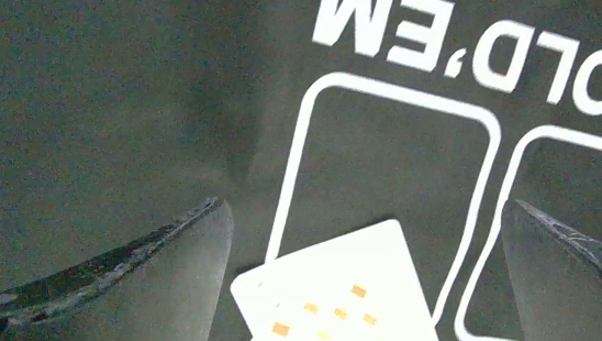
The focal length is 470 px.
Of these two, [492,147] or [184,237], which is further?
[492,147]

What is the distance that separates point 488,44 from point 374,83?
41 millimetres

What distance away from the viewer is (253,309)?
0.181 m

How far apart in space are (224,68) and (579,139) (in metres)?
0.129

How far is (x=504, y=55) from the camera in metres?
0.153

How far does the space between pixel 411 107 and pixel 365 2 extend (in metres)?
0.038

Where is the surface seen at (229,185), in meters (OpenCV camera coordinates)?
(-0.024, 0.005, 0.166)

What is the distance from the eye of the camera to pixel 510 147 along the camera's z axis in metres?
0.163

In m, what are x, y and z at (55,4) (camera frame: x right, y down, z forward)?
(-0.072, -0.049, 0.149)

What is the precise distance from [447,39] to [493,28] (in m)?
0.016

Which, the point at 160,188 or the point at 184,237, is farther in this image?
the point at 160,188

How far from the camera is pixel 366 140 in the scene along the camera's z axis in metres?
0.162

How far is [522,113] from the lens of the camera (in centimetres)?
15.9

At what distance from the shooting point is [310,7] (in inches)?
5.84

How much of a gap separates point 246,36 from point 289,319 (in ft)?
0.341

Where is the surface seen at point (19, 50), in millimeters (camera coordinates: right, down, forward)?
(-83, -36, 153)

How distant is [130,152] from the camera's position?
16.2 centimetres

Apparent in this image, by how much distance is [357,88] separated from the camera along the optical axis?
0.156 metres

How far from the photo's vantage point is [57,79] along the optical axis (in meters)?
0.155

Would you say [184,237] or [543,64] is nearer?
[184,237]

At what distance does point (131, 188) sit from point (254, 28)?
2.64 inches
